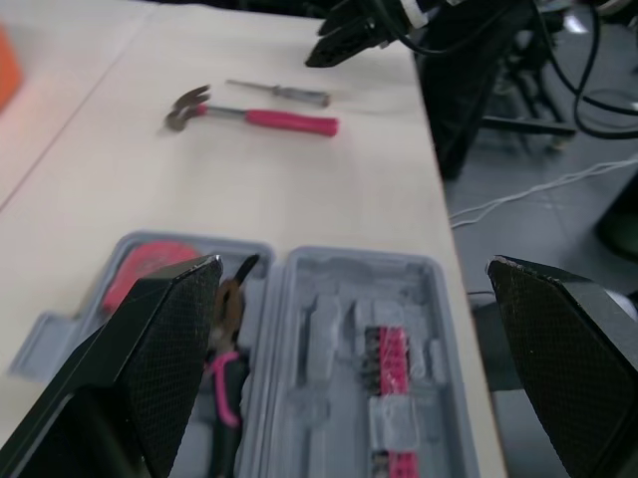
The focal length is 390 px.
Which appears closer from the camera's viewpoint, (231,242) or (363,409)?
(363,409)

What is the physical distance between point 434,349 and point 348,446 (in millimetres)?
86

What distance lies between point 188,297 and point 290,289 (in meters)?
0.20

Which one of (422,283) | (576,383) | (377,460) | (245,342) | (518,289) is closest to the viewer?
(576,383)

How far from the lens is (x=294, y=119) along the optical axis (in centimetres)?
42.5

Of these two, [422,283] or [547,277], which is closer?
[547,277]

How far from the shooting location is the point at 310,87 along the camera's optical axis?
482mm

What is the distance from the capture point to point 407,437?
0.744ft

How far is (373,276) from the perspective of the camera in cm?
30.3

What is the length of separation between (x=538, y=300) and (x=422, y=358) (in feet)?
0.65

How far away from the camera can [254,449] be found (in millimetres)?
218

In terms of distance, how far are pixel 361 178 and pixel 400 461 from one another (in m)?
0.25

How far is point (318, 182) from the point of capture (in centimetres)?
37.9

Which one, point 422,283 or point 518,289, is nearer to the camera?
point 518,289

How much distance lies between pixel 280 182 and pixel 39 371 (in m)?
0.23

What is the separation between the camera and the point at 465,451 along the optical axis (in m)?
0.23

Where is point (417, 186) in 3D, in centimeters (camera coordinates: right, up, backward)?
(9.5, 5.0, -38.6)

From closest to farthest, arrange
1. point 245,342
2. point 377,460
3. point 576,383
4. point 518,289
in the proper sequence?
point 576,383 → point 518,289 → point 377,460 → point 245,342

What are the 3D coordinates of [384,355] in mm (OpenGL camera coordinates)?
(42, -77, -260)

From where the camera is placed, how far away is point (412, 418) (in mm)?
234

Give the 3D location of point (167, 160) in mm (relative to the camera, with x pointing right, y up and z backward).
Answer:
(-149, 76, -386)

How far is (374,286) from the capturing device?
0.975 feet

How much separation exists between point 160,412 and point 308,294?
22.3 cm
